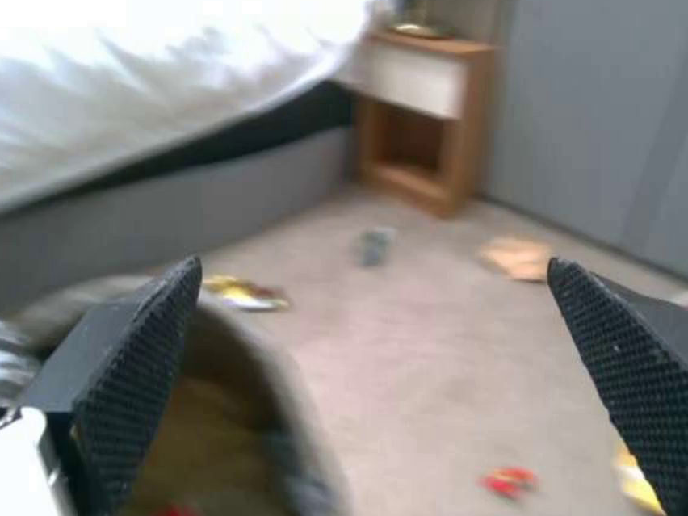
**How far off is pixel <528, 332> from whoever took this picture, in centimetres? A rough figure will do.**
About 101 centimetres

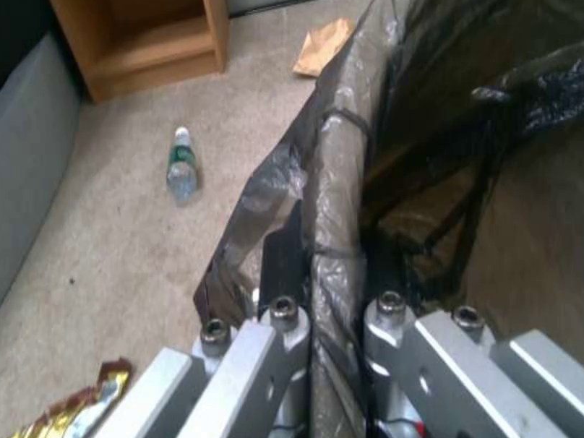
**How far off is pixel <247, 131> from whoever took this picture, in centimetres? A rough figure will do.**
About 83 centimetres

